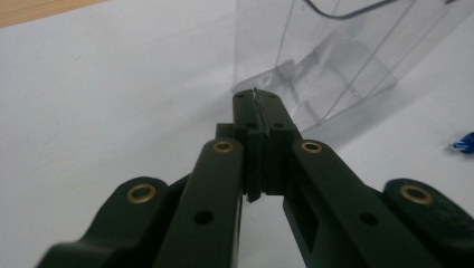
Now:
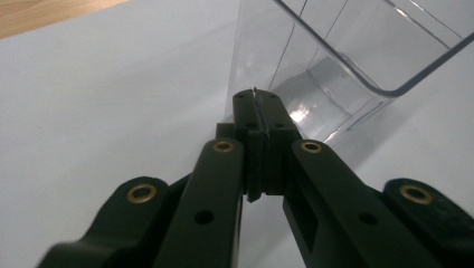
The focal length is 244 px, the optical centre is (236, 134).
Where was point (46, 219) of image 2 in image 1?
[201, 98]
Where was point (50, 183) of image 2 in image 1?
[201, 77]
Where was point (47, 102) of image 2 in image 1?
[192, 28]
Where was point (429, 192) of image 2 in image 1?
on the gripper
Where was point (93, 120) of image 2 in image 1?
[225, 42]
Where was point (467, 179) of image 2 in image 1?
out of view
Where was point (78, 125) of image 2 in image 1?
[216, 44]
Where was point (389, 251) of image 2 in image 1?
on the gripper
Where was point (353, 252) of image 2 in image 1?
on the gripper
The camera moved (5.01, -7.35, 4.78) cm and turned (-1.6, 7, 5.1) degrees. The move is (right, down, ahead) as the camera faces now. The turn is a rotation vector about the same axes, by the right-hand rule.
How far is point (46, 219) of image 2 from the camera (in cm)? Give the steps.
Same point in image 1: (201, 98)
Lens distortion: small
With the camera's turn undone = (201, 98) rotated by (1.6, -7, -5.1) degrees = (166, 95)
Parallax in y = 95 - 219 = -124 px
Pixels from centre = 95 - 134 = -39 px
Depth = (focal length · move down - pixels from centre · move ahead) / parallax = (244 · (-7.35) - (-39) · 4.78) / (-124) = (-1793.4 - (-186.42)) / (-124) = -1606.98 / (-124) = 13.0 cm
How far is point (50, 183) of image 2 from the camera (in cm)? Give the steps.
Same point in image 1: (201, 77)
Lens distortion: small
With the camera's turn undone = (201, 77) rotated by (1.6, -7, -5.1) degrees = (164, 73)
Parallax in x = 164 - 50 = 114 px
Pixels from centre = 164 - 236 = -72 px
Depth = (focal length · move right - pixels from centre · move ahead) / parallax = (244 · 5.01 - (-72) · 4.78) / 114 = (1222.44 - (-344.16)) / 114 = 1566.6 / 114 = 13.7 cm
